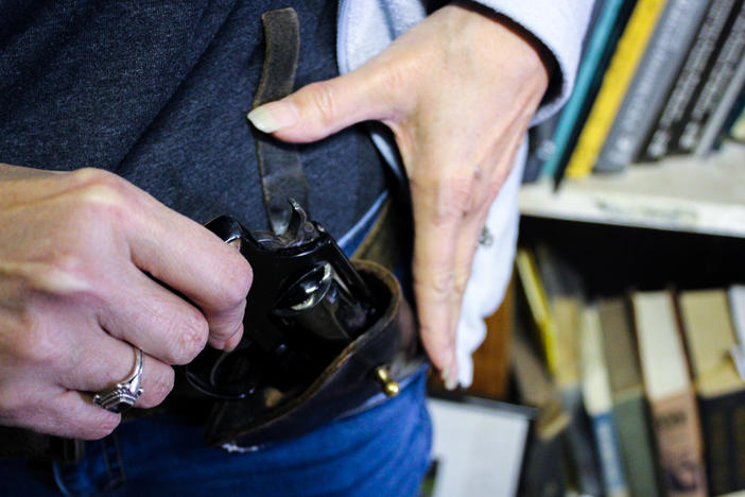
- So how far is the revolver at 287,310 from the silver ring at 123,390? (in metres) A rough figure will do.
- Roughly 0.08 m.
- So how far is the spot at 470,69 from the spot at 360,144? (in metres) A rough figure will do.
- Roughly 0.07 m.
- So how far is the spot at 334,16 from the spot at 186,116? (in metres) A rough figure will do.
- Roughly 0.09 m.
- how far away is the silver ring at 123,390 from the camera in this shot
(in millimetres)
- About 339 mm.
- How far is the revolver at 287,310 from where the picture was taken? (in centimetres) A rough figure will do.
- Close to 39 cm.
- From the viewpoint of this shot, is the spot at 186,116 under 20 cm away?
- No
